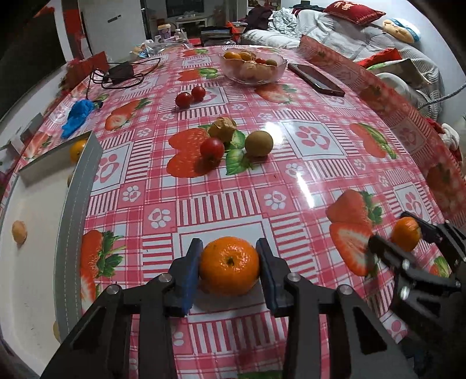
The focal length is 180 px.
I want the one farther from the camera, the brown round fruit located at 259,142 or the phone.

the phone

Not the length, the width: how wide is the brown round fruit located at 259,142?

approximately 1.1 inches

